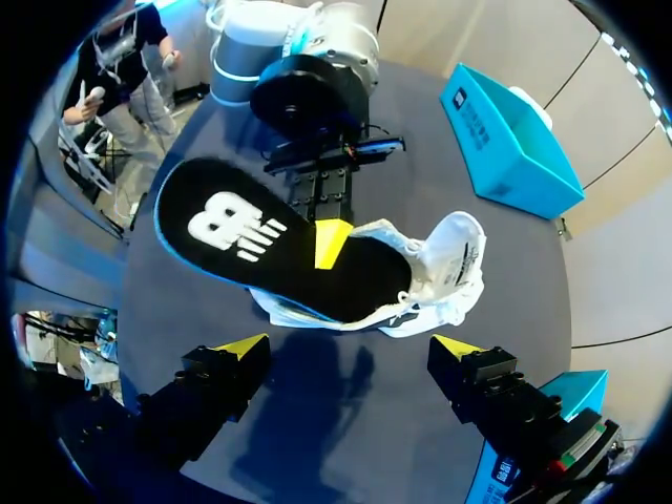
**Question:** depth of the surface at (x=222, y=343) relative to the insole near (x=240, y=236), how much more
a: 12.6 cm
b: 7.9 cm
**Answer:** a

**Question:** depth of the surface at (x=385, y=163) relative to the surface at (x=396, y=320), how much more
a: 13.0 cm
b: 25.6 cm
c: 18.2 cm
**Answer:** a

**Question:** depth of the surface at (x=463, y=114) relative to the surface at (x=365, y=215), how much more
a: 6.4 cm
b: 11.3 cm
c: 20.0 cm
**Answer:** a

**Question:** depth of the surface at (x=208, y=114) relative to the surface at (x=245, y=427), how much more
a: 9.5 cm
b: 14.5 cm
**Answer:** b

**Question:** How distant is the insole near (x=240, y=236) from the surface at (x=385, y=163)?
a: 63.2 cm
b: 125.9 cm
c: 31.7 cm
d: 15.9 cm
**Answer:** c

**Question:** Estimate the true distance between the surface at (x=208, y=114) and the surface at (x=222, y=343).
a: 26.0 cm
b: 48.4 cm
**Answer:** b

